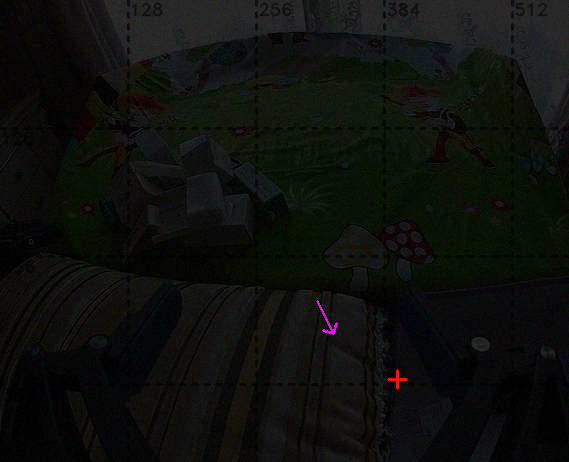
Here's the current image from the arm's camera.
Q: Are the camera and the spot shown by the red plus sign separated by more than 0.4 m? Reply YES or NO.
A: NO
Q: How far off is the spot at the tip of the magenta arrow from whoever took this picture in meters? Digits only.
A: 0.185
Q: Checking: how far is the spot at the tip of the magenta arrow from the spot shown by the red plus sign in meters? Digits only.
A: 0.075
